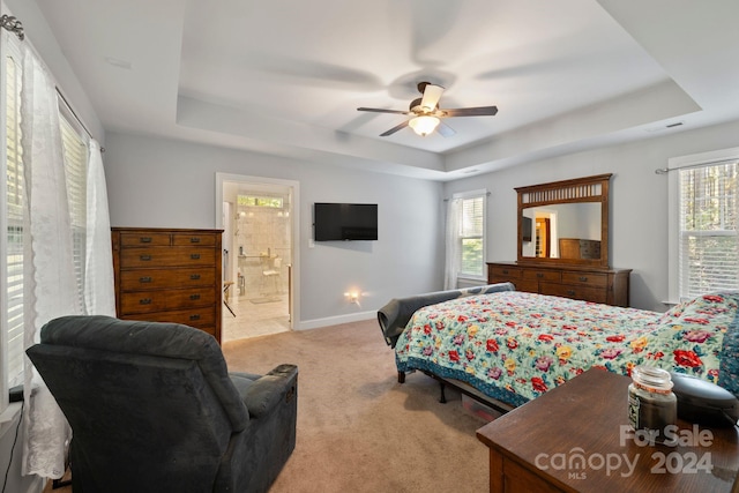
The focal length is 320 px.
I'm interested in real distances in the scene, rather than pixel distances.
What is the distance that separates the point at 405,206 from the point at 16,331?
16.0 feet

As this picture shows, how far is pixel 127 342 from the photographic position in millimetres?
1100

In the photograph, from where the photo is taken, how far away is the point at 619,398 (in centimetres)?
99

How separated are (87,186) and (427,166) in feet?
13.5

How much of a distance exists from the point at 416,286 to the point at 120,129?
4.68m

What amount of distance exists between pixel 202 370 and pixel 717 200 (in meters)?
4.50

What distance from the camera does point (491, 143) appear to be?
4.53 metres

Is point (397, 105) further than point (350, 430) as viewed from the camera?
Yes

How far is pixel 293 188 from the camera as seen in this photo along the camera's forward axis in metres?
4.52

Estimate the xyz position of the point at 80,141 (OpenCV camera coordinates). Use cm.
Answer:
(-228, -83, 253)

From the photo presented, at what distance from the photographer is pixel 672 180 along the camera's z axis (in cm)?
337

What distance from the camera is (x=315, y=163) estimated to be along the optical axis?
15.4ft

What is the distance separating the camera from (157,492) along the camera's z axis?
4.16ft

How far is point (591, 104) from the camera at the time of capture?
3406 mm

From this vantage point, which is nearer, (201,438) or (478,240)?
(201,438)

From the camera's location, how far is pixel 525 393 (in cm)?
183

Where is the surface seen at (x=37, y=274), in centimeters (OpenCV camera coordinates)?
(-146, 12, 141)

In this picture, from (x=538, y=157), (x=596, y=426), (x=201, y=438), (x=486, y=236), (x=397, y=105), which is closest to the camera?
(x=596, y=426)

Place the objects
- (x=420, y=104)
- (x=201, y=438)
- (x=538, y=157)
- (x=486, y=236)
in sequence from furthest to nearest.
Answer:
(x=486, y=236) → (x=538, y=157) → (x=420, y=104) → (x=201, y=438)

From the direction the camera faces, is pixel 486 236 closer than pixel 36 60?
No

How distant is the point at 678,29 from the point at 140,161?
4646 mm

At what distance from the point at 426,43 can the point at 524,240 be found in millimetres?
3297

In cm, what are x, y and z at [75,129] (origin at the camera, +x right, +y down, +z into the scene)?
(-216, -86, 236)
